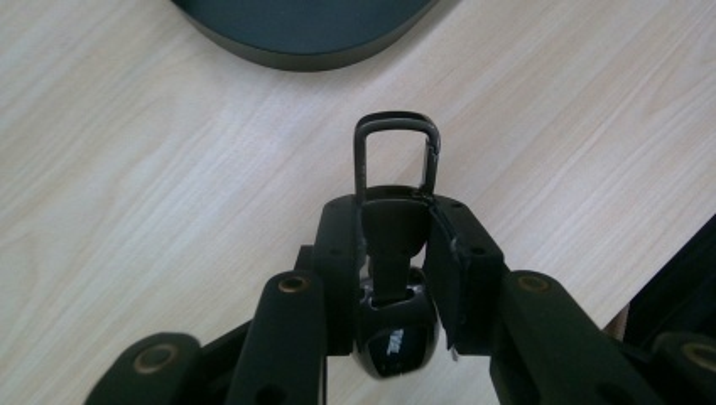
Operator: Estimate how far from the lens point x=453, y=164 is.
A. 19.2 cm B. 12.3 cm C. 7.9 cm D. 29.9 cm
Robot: A.
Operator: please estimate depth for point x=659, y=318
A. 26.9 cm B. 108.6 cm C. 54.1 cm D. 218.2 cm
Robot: A.
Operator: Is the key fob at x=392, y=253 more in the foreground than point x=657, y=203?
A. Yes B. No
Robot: A.
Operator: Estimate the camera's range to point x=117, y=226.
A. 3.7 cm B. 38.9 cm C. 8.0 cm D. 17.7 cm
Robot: D.
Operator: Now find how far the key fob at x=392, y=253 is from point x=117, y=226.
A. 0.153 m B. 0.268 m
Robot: A.
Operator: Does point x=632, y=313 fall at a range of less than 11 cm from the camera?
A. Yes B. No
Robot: B.
